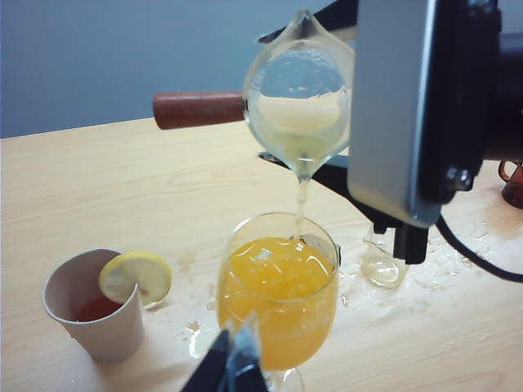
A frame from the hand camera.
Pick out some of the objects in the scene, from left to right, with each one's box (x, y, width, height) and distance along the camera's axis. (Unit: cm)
1. paper cup: [43, 249, 100, 113]; 33.8 cm
2. lemon slice: [99, 251, 73, 54]; 31.2 cm

